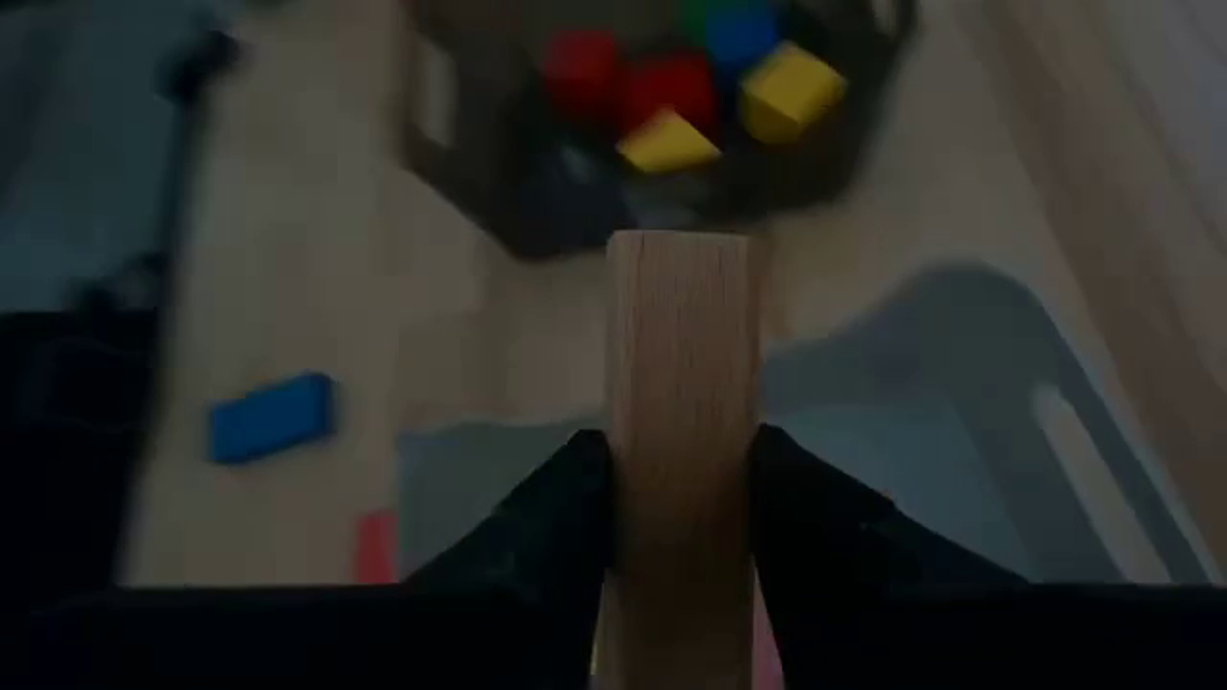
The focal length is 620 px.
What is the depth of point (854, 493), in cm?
7.8
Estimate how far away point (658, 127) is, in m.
0.27
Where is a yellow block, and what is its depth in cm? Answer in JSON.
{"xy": [794, 87], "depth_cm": 25.9}
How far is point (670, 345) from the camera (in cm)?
10.1
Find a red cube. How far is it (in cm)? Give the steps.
Location: (666, 83)
Opposite edges: (622, 93), (714, 93)
Size in pixels = 714 − 622 = 92 px
True size ≈ 4.3 cm
Depth = focal length × true size / size in pixels = 620 × 4.3 / 92 = 29.0 cm
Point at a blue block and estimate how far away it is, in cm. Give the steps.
Location: (278, 418)
Opposite edges: (211, 439), (331, 399)
Size in pixels = √((331 − 211)² + (439 − 399)²) = 126 px
True size ≈ 6.4 cm
Depth = focal length × true size / size in pixels = 620 × 6.4 / 126 = 31.5 cm
